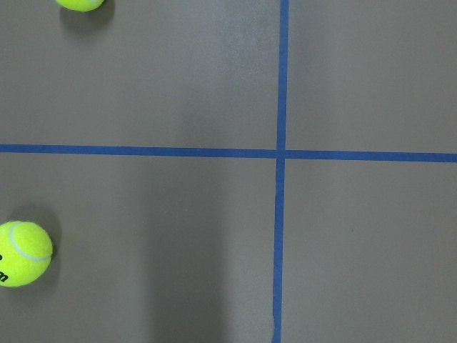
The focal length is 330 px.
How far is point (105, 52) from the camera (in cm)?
40.0
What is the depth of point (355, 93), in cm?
37.9
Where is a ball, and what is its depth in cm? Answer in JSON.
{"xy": [26, 244], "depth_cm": 33.5}
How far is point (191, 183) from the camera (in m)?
0.385
